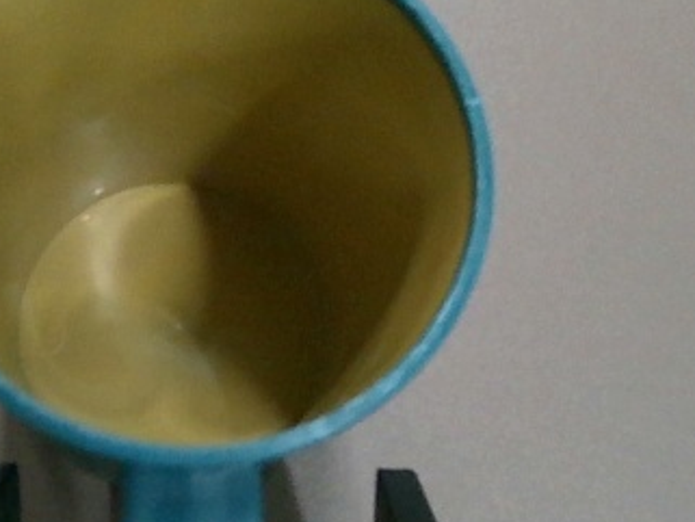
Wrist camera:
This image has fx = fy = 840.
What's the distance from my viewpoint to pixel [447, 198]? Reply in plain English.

In this image, the depth of pixel [447, 198] is roughly 0.128 m.

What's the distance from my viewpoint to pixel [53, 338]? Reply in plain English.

In this image, the depth of pixel [53, 338] is roughly 0.186 m.

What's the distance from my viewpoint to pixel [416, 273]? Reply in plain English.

In this image, the depth of pixel [416, 273] is roughly 0.138 m.

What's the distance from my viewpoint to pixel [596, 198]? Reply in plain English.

In this image, the depth of pixel [596, 198] is roughly 0.235 m.

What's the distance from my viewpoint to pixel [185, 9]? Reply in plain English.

In this image, the depth of pixel [185, 9] is roughly 0.140 m.

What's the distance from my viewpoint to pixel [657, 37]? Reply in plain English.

In this image, the depth of pixel [657, 37] is roughly 0.259 m.

